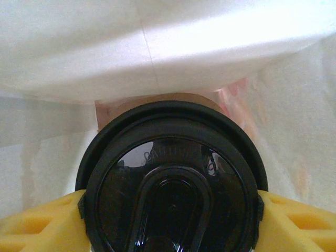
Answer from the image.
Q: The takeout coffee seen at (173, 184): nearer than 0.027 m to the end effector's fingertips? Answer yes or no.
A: yes
